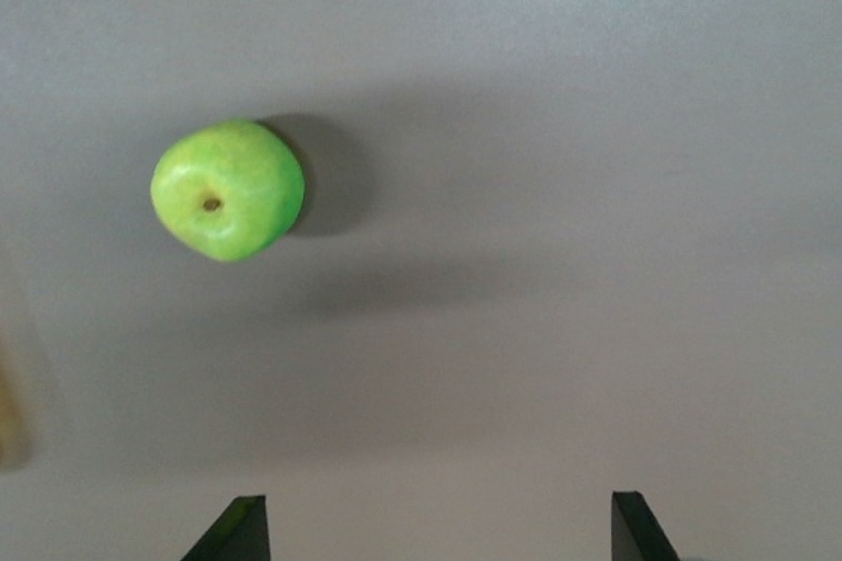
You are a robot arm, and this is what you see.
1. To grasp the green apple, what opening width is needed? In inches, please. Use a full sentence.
Edge to edge, the green apple spans 3.2 in.
